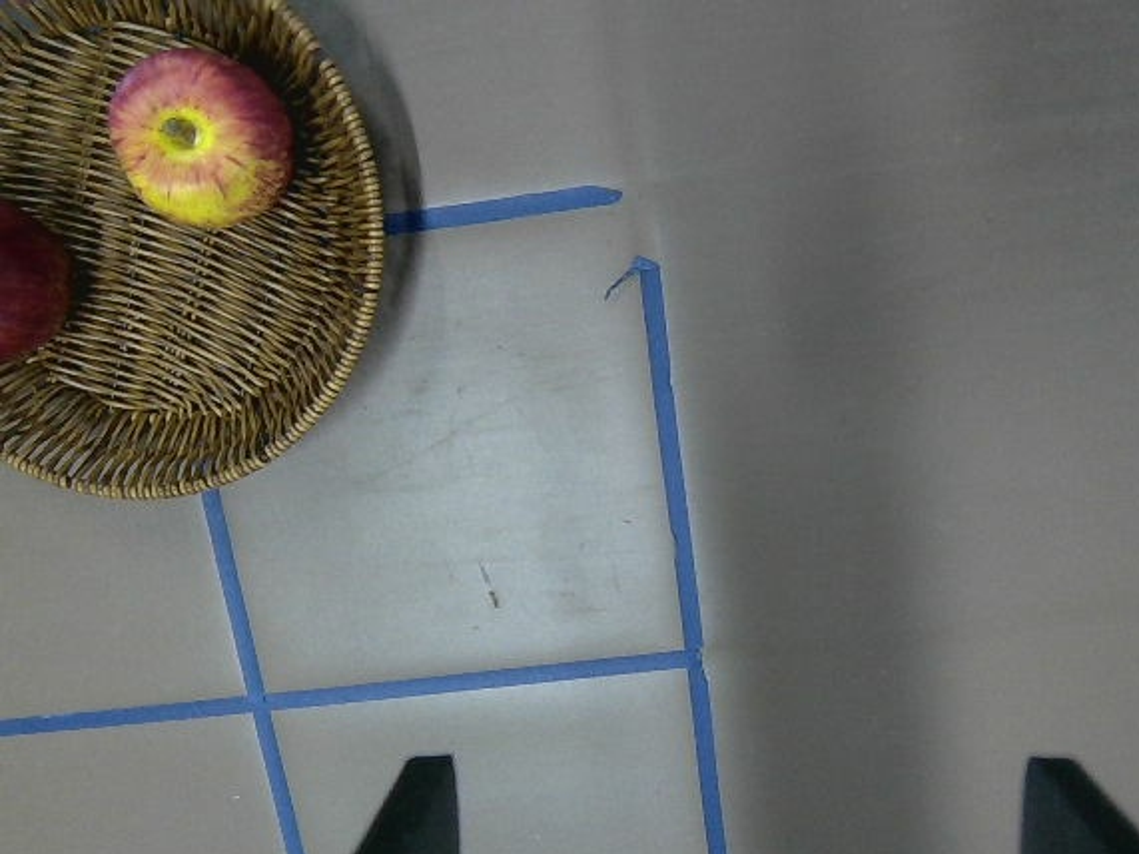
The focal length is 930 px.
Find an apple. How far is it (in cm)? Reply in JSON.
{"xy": [202, 130], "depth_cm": 36.9}
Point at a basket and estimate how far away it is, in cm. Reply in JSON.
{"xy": [206, 344], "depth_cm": 44.1}
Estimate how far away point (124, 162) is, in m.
0.370
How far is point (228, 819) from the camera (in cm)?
50.7
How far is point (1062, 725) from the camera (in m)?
0.479
